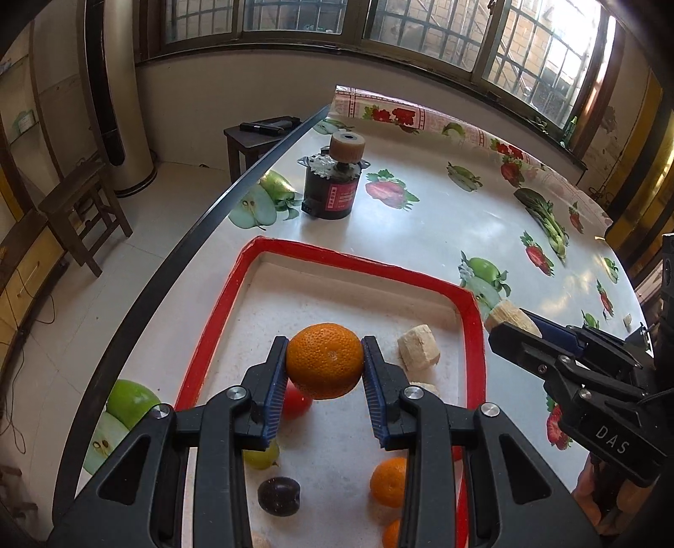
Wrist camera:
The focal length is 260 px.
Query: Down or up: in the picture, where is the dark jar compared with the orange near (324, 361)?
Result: Up
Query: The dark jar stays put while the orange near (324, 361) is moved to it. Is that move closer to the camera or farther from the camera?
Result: Farther
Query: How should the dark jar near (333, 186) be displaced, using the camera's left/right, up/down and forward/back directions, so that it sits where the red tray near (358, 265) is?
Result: 1.9 centimeters right; 8.0 centimeters down; 3.2 centimeters back
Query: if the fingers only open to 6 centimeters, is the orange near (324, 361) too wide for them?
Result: No
